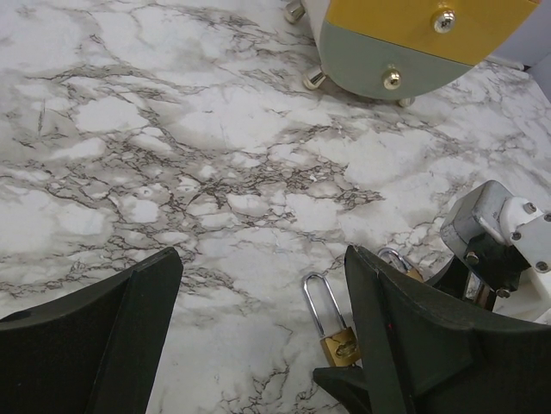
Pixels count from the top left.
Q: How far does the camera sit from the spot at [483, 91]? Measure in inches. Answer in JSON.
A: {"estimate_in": 24.1}
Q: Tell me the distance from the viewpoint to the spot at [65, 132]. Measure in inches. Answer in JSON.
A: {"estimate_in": 10.9}
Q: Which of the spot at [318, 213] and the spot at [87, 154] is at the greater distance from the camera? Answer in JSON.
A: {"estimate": "spot at [318, 213]"}
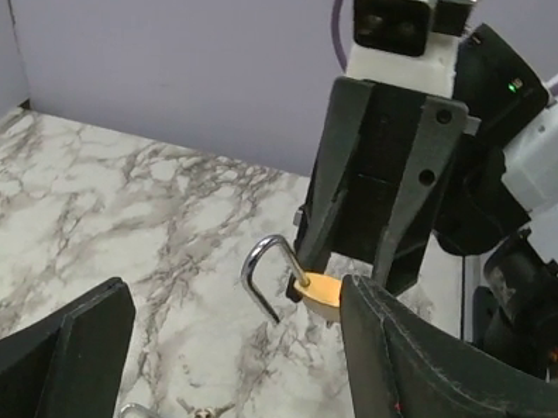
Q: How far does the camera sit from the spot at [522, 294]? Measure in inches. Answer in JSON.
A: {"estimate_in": 19.6}
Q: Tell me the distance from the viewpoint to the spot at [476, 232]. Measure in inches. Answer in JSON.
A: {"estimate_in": 15.9}
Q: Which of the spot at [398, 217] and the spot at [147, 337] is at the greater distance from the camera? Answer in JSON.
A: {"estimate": "spot at [147, 337]"}
